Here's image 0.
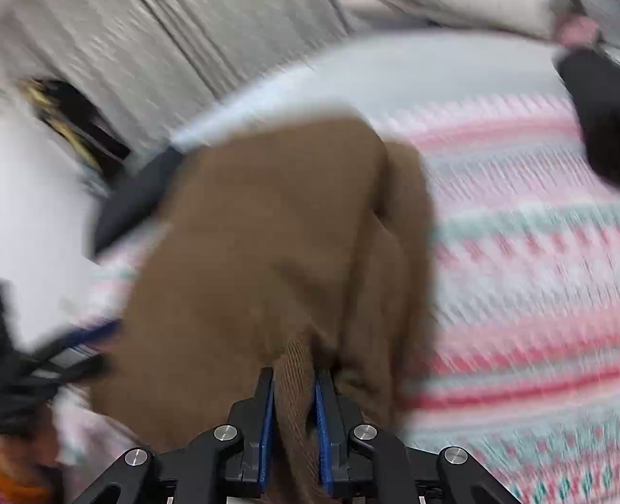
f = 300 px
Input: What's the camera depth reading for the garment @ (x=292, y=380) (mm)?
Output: 102 millimetres
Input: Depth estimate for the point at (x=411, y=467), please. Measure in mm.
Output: 61 millimetres
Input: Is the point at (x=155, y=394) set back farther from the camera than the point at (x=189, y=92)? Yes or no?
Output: no
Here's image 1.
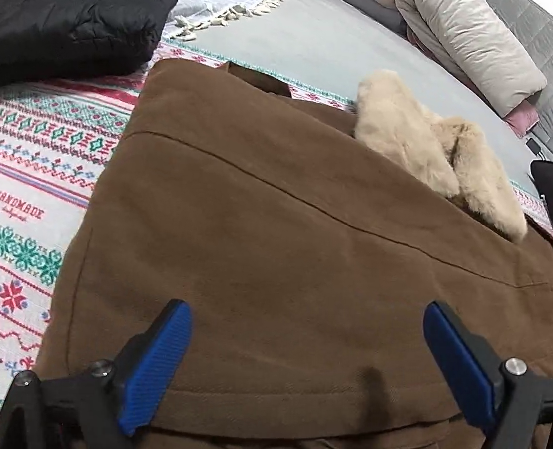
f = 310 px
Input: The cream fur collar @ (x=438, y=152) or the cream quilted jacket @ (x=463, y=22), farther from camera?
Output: the cream quilted jacket
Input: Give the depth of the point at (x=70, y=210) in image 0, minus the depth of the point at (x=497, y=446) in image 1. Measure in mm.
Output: 1533 millimetres
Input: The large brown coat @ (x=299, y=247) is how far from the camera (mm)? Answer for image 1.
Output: 156 millimetres
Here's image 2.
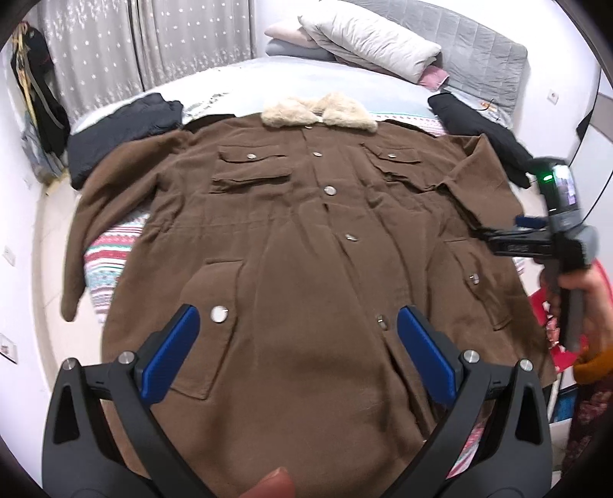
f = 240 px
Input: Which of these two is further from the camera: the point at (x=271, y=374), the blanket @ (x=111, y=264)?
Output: the blanket @ (x=111, y=264)
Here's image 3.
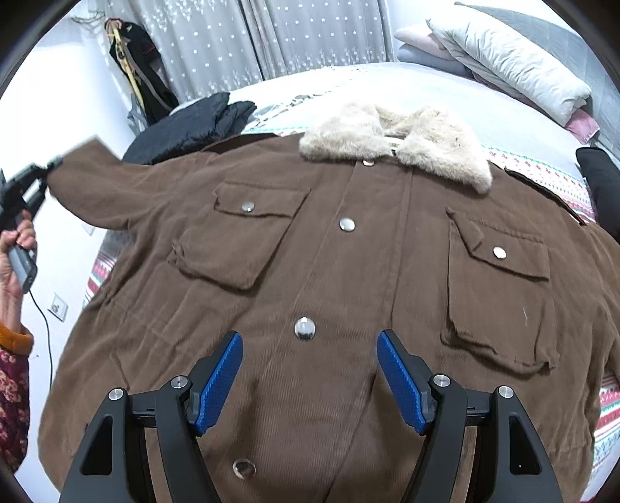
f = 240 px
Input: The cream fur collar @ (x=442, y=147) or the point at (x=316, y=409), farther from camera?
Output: the cream fur collar @ (x=442, y=147)
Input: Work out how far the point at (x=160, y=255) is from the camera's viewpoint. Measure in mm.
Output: 230 millimetres
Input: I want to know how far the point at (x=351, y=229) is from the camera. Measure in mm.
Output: 209 millimetres
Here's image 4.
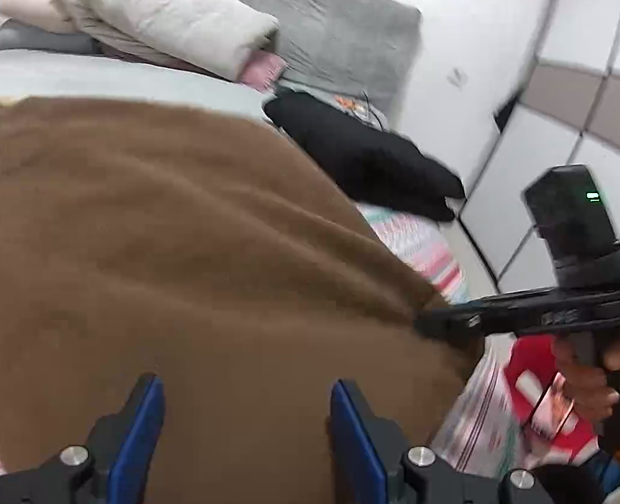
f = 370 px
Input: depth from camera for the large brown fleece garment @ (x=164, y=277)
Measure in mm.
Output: 156 millimetres
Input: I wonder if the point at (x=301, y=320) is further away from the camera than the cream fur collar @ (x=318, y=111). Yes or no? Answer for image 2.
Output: no
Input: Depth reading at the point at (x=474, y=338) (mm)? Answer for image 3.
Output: 124 millimetres
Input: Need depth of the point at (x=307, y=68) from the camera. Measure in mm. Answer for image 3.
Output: 1573 millimetres
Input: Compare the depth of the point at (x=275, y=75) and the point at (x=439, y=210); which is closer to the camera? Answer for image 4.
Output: the point at (x=439, y=210)
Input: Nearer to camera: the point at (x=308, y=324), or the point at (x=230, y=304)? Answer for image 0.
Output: the point at (x=308, y=324)
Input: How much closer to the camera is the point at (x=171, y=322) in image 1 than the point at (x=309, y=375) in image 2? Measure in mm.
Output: 52 millimetres
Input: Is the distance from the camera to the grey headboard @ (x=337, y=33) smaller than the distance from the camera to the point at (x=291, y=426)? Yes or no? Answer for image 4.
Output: no
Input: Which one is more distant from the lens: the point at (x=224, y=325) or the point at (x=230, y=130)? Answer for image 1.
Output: the point at (x=230, y=130)
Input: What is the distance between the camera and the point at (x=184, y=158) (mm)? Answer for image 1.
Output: 152 millimetres
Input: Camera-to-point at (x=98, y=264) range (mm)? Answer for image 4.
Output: 146 millimetres
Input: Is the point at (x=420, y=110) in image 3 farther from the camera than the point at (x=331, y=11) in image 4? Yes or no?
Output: no
